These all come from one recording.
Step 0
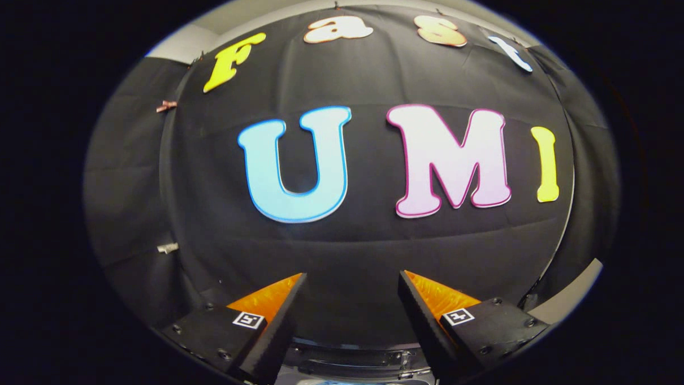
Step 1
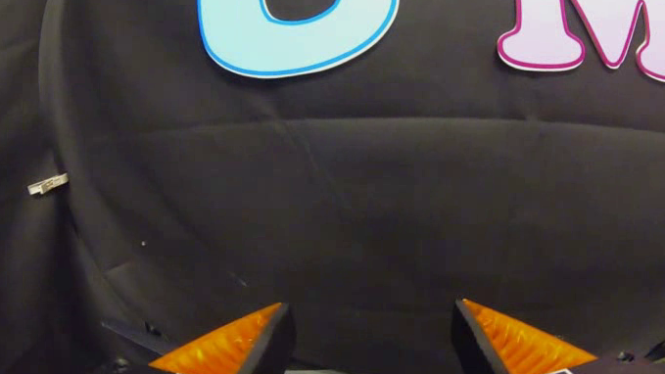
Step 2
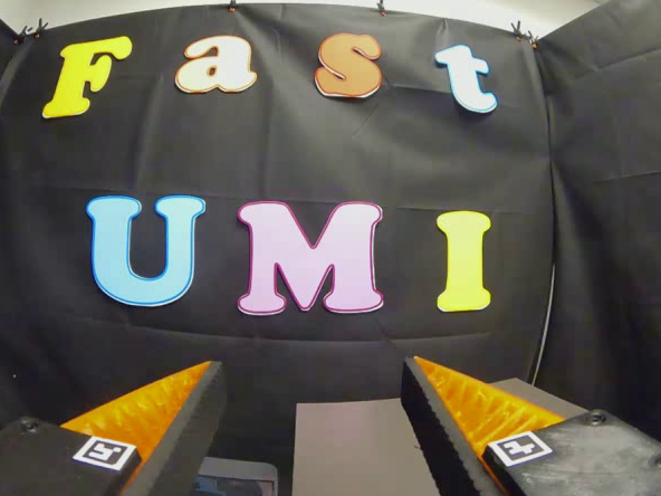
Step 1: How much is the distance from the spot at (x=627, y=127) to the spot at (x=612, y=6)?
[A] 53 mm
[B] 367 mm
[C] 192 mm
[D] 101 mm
[C]
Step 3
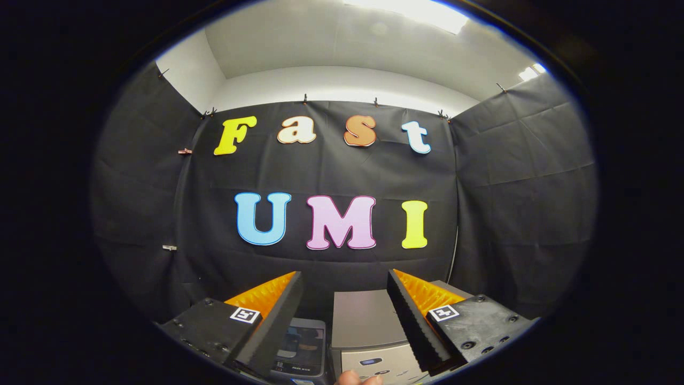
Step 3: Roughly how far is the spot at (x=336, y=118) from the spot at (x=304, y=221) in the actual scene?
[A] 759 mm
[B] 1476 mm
[A]
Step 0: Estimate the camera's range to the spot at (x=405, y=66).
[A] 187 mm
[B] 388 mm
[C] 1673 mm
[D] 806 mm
[B]
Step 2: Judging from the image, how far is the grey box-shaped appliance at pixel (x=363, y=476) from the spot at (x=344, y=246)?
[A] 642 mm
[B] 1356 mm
[A]
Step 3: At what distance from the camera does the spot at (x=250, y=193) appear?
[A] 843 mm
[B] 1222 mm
[A]
